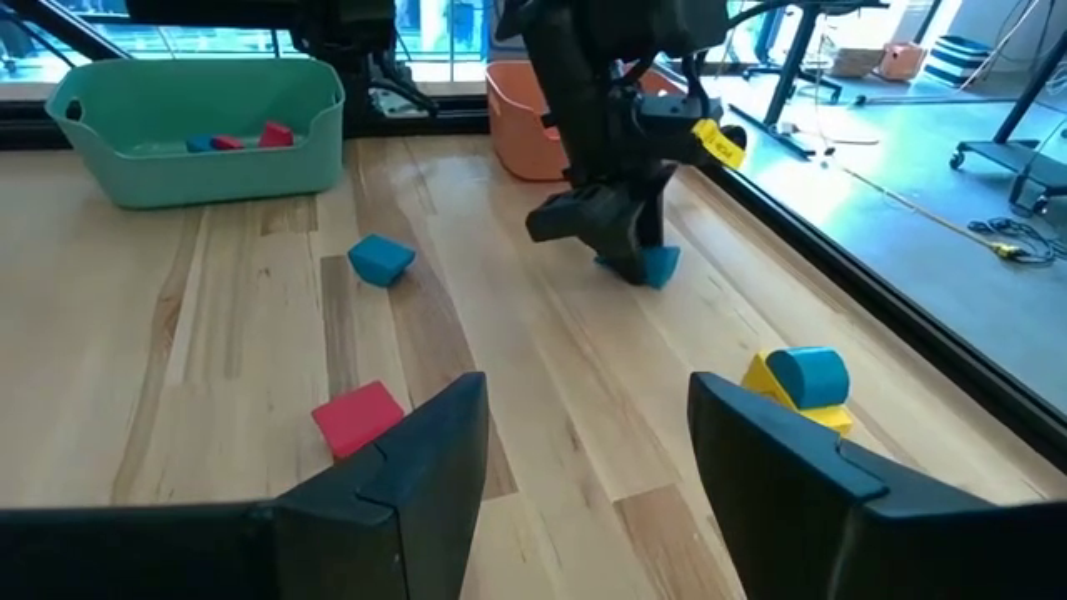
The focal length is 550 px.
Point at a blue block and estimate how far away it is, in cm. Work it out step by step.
Position in the image: (379, 257)
Endpoints: (360, 277), (396, 242)
Size in the image = sqrt((396 - 360)^2 + (277 - 242)^2) = 50 px
Real size ≈ 3.6 cm
Distance = focal length * real size / size in the image = 550 * 3.6 / 50 = 39.6 cm
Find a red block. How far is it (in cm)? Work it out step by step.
Position in the image: (360, 414)
Endpoints: (325, 436), (390, 398)
Size in the image = sqrt((390 - 325)^2 + (436 - 398)^2) = 75 px
Real size ≈ 3.6 cm
Distance = focal length * real size / size in the image = 550 * 3.6 / 75 = 26.4 cm
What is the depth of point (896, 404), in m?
0.355
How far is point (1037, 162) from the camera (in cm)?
278.1
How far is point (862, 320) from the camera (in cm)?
42.2
